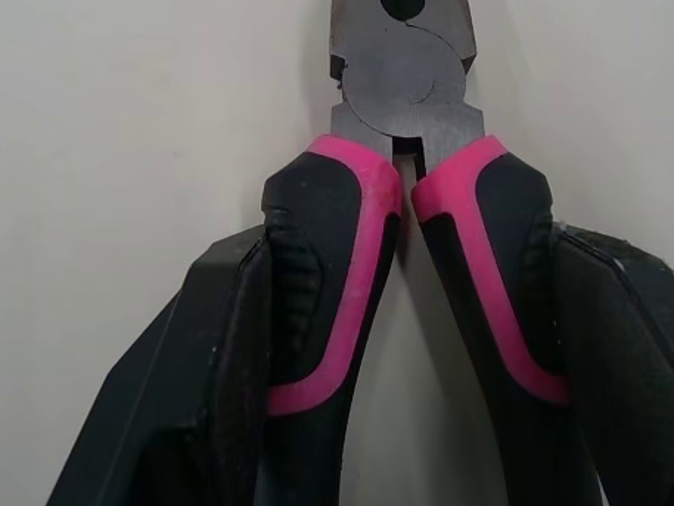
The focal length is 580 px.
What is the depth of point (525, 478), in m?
0.080
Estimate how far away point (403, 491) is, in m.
0.091
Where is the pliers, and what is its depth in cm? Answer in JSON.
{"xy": [404, 50], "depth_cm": 10.6}
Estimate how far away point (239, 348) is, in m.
0.070
